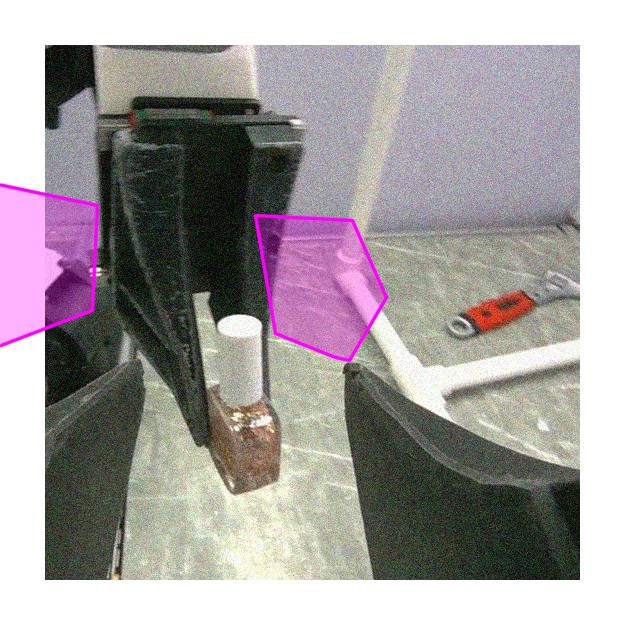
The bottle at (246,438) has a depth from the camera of 6.9 inches.
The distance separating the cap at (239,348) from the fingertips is 0.7 inches.
